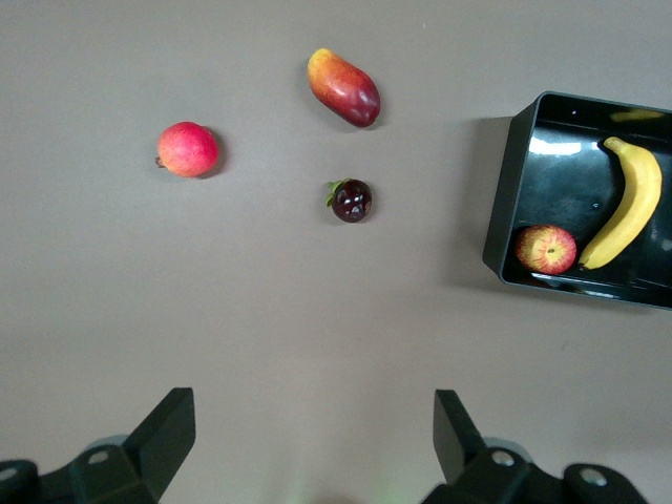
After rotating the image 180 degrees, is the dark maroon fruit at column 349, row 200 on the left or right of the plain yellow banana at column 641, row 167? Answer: Right.
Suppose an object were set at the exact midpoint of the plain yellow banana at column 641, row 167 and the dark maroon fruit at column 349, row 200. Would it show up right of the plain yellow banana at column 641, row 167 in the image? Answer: No.
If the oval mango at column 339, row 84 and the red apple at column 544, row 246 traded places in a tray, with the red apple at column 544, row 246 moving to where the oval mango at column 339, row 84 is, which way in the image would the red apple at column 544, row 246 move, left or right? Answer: Left.
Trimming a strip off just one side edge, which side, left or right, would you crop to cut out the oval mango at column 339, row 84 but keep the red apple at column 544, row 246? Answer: Left.
